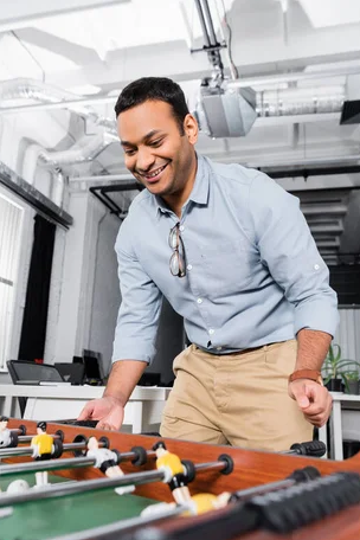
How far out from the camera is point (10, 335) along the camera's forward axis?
221 inches

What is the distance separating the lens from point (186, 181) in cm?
154

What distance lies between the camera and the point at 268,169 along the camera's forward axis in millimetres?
6507

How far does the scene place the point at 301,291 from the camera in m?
1.33

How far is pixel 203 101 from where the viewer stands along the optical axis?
166 inches

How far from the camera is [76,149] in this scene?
6.08 meters

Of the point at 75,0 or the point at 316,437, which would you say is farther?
the point at 75,0

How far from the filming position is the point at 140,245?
5.37 feet

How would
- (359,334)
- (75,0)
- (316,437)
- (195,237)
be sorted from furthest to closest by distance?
(359,334)
(75,0)
(316,437)
(195,237)

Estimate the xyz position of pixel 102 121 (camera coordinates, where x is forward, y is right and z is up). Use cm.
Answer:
(506, -79, 152)

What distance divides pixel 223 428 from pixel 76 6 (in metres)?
3.96

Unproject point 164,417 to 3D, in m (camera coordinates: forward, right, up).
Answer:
(1.61, -0.05, -0.49)

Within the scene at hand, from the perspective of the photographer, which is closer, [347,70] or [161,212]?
[161,212]

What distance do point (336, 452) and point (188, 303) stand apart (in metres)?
2.08

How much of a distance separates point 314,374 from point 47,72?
5.37m

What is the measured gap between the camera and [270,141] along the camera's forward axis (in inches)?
257

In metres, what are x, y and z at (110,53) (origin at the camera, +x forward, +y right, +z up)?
(5.31, -0.74, 2.31)

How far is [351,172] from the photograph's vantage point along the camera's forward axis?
234 inches

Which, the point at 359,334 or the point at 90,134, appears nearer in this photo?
the point at 90,134

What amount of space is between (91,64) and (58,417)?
13.5ft

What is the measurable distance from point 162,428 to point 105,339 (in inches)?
238

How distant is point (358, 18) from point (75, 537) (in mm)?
5394

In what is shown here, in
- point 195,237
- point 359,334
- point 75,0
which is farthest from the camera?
point 359,334
